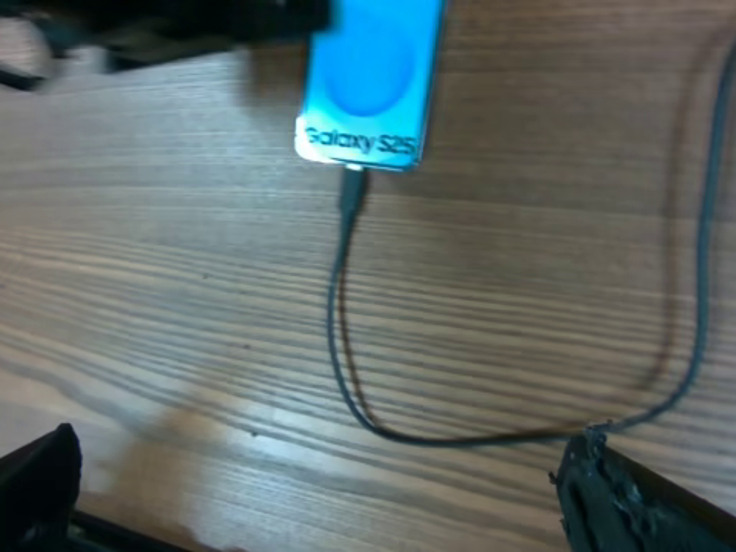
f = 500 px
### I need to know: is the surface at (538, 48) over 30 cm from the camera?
No.

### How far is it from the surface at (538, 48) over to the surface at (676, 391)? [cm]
18.0 cm.

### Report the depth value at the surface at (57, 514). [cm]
8.2 cm.

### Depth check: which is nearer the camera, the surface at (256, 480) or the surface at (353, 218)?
The surface at (353, 218).

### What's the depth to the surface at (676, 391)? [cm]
25.6 cm.

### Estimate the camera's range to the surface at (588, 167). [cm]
25.2 cm.

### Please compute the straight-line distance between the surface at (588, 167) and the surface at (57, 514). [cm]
25.2 cm.

